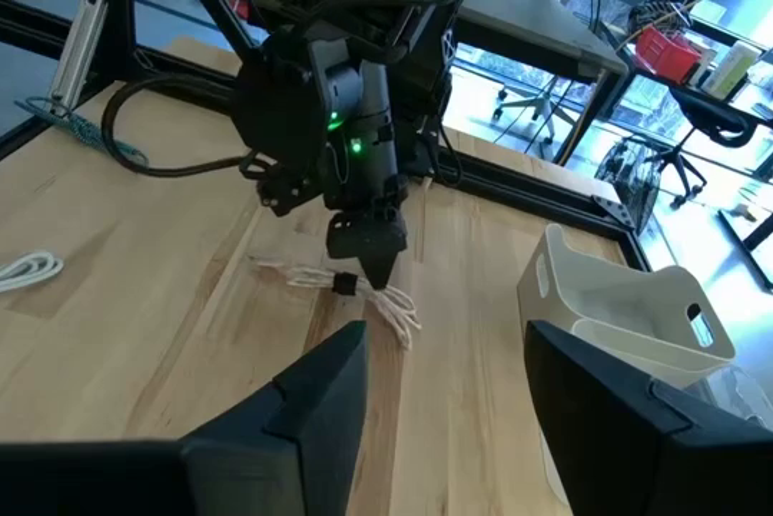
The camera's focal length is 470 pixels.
[request] need to line the fingers up with the black strap at (345,278), which way, left or right?
[reply] left
[request] How far in front of the end effector tip, along its axis, is the black strap at (345,278)?
[reply] ~0.302 m
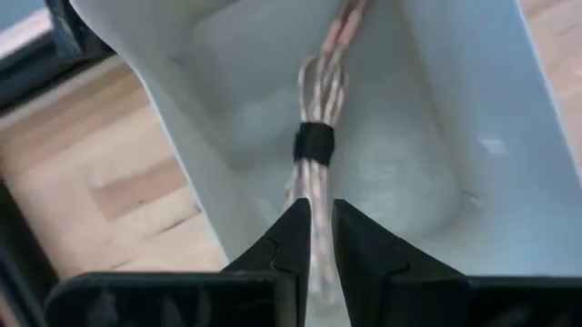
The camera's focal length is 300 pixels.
[request] need to line the fingers up with the white bin at (453,167), which way, left or right?
[reply] right
[request] How far in front of the end effector tip, along its axis, is the white bin at (453,167)?
[reply] ~0.076 m
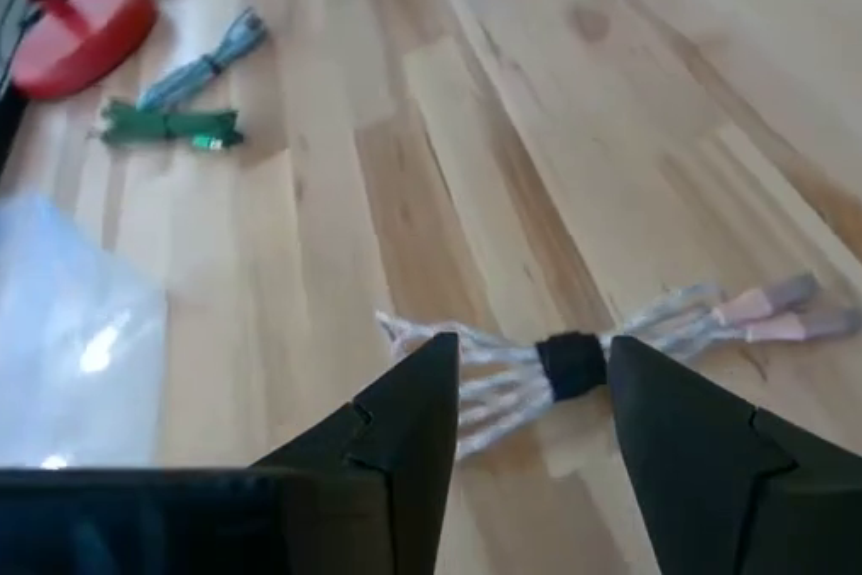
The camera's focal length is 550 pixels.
[request] need to line the fingers up with the black strap at (568,352), which way, left or right?
[reply] right
[request] How far in front of the end effector tip, along its axis, is the black strap at (568,352)?
[reply] ~0.082 m
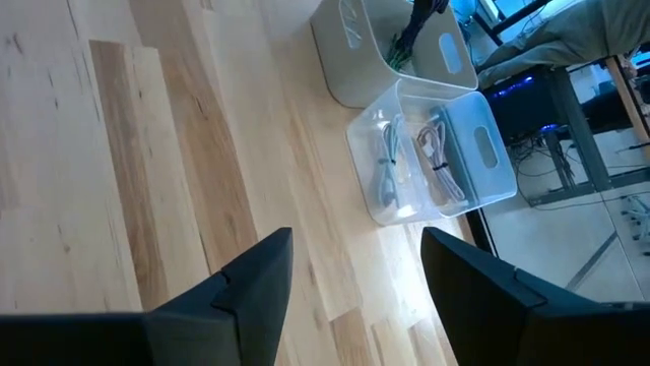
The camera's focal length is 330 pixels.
[request] need to line the fingers up with the white bin at (407,196), which way, left or right?
[reply] right
[request] How far in front of the end effector tip, along its axis, is the white bin at (407,196)?
[reply] ~0.191 m
